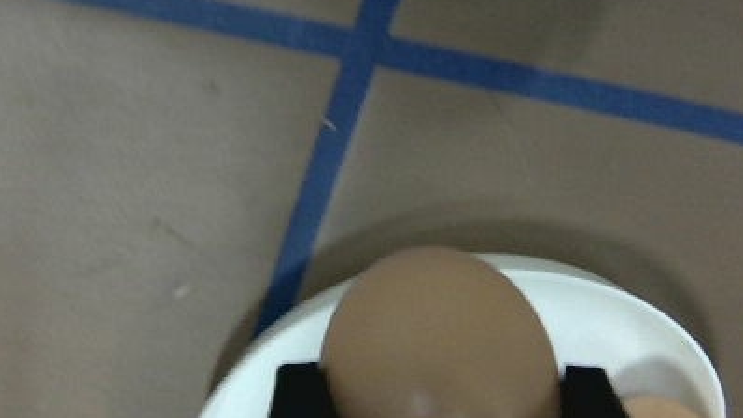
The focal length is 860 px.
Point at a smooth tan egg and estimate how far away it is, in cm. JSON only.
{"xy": [439, 368], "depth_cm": 13.6}
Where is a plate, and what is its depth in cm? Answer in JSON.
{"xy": [602, 327], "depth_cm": 28.4}
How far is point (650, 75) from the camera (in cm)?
24.5
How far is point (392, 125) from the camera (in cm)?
24.7
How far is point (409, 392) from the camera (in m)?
0.136
